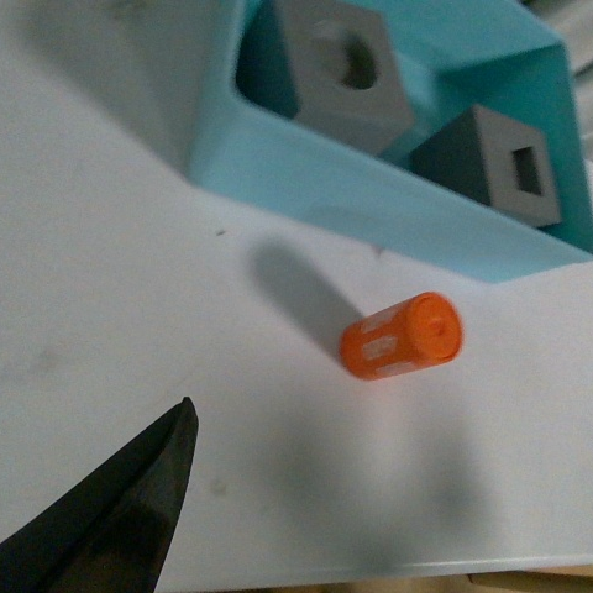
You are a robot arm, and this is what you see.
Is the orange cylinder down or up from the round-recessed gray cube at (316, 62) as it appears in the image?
down
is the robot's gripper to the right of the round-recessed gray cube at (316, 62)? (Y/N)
Y
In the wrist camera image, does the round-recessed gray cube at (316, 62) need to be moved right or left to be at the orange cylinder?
right
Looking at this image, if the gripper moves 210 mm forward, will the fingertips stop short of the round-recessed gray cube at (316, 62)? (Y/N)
Y
